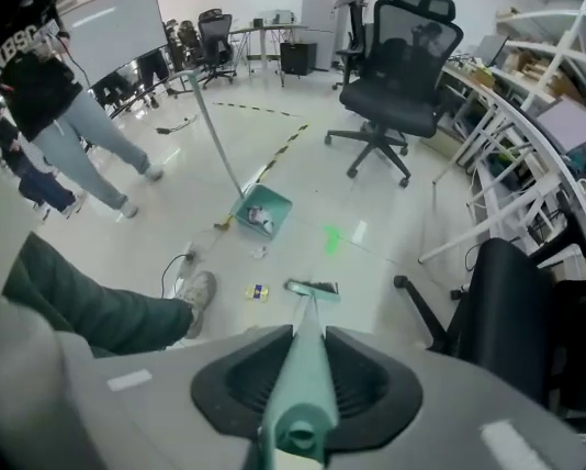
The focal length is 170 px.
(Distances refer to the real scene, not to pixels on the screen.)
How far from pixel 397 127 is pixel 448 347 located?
0.972 meters

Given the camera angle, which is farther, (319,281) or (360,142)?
(360,142)

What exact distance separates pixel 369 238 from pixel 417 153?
41.62 inches

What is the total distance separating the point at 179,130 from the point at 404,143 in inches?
81.19

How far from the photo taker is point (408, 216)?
0.860m

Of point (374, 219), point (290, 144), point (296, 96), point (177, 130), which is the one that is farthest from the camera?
point (296, 96)

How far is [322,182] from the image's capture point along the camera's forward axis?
97.7 cm

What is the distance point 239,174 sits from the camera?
103.6cm

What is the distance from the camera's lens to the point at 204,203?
0.946 m

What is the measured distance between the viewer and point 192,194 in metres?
0.983

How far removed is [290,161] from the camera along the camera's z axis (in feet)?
3.502

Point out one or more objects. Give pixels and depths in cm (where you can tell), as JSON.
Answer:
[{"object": "dustpan", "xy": [263, 212], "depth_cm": 84.3}, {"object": "teal broom handle", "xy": [301, 383]}]

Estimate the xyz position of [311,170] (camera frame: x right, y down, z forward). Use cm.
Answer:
(11.1, -41.2, 102.6)

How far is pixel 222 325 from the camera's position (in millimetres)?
654

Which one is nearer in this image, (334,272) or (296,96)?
(334,272)

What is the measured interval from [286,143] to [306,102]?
80.1 centimetres

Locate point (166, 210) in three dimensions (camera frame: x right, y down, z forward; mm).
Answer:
(-817, -168, 945)

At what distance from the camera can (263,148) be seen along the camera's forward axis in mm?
1142
